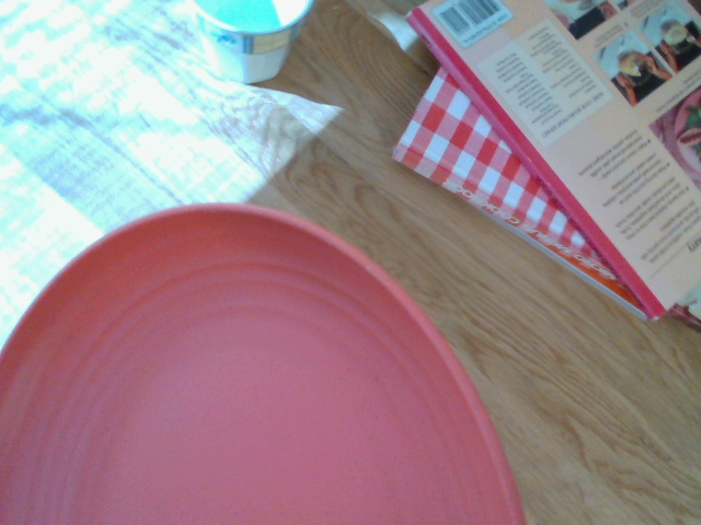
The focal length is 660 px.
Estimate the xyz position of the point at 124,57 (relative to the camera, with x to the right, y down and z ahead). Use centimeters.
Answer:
(-15.0, -13.8, 44.5)

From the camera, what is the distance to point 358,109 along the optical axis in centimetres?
47.6

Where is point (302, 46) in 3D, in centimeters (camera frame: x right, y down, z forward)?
(-3.4, -15.6, 47.7)

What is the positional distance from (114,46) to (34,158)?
93 mm

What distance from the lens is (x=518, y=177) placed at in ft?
1.524

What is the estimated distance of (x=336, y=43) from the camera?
0.485 metres

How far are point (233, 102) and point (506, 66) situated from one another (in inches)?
7.52

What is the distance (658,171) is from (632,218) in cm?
4.4

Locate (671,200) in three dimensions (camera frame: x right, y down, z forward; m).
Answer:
(0.227, -0.045, 0.472)

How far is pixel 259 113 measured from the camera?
0.457 m

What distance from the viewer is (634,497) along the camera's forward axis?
45.6 cm

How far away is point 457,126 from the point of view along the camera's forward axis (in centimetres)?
46.3

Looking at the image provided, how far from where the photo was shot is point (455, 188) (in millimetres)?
462

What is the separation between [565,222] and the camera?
0.465m

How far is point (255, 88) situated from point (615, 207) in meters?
0.262

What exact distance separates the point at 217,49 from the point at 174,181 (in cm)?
8.7

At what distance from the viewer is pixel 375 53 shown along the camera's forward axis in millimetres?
490

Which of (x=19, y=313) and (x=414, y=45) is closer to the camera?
(x=19, y=313)

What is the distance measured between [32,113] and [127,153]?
0.205 ft
